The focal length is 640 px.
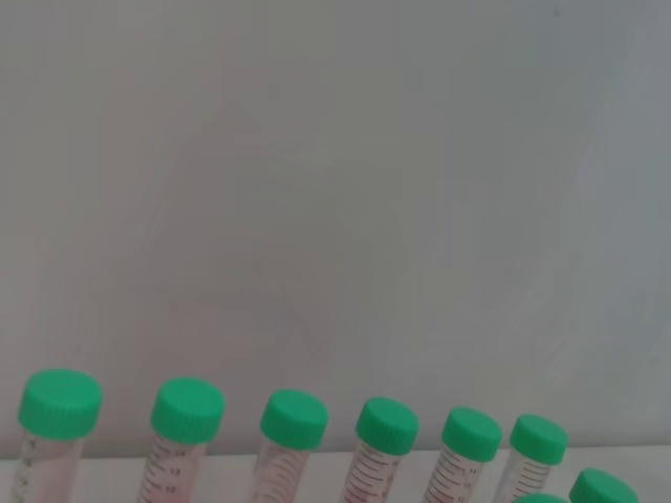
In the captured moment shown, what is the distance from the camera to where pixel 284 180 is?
355 mm

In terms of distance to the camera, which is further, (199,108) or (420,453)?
(420,453)

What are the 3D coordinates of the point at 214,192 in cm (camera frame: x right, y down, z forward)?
(-6.1, -3.3, 34.1)

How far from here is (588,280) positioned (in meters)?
0.480

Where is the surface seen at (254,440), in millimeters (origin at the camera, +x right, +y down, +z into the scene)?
(-47, 119, 407)

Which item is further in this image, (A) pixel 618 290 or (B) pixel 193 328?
(A) pixel 618 290

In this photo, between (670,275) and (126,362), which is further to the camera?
(670,275)

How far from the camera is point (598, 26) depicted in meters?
0.404

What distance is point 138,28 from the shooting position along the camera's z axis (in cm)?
30.0

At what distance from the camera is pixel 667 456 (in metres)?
0.577

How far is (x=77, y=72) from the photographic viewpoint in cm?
29.5

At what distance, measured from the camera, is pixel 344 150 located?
36.3 centimetres

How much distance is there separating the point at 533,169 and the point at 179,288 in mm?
241

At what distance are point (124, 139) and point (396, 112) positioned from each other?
152 mm

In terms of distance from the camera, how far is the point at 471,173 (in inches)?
15.96

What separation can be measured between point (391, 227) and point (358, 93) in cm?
8.6

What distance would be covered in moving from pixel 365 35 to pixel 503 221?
161 millimetres

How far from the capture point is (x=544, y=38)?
1.291 feet

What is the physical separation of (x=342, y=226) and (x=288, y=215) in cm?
3.5

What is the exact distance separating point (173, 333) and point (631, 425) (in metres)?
0.420

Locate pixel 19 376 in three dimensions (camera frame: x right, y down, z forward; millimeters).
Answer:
(-160, 63, 333)
